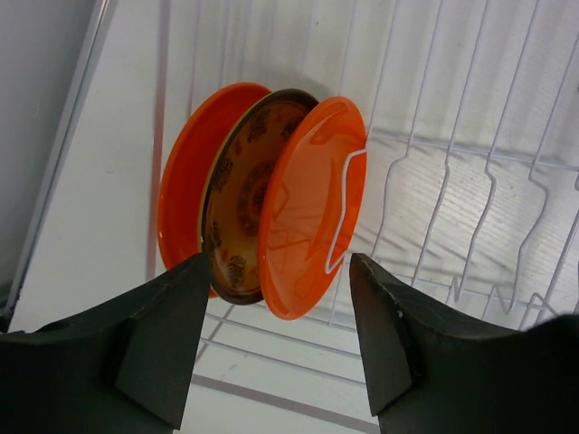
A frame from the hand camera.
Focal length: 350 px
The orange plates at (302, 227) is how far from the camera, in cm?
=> 22.6
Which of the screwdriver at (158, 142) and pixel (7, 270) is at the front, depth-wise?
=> not in frame
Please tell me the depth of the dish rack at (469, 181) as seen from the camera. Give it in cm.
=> 28.6
